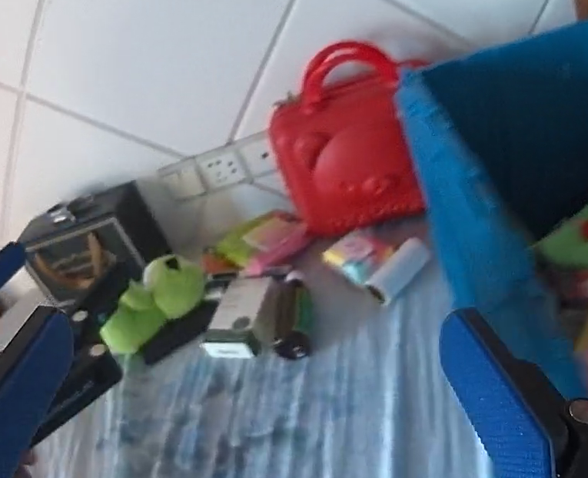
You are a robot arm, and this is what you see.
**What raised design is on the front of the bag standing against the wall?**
It has a raised animal face, like a bear's, moulded on its front.

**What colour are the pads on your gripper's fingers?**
Blue and black

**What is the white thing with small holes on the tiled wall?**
It is a panel of electrical sockets and switches.

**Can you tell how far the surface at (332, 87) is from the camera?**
699 millimetres

